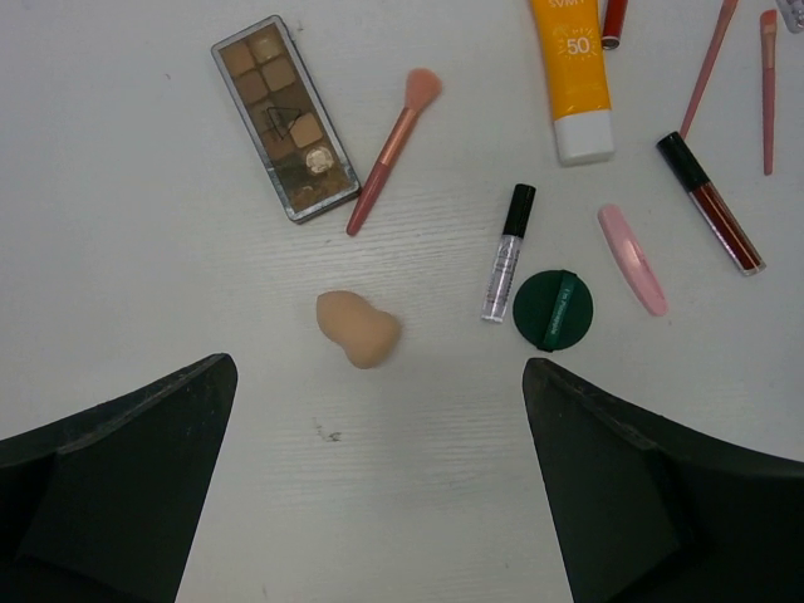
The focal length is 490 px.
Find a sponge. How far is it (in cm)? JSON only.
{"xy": [358, 329], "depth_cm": 29.4}
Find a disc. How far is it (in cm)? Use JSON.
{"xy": [555, 309], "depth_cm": 30.9}
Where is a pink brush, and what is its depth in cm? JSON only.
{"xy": [392, 151], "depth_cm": 31.6}
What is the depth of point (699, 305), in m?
0.315
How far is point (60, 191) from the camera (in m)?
0.334
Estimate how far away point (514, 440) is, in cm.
32.1
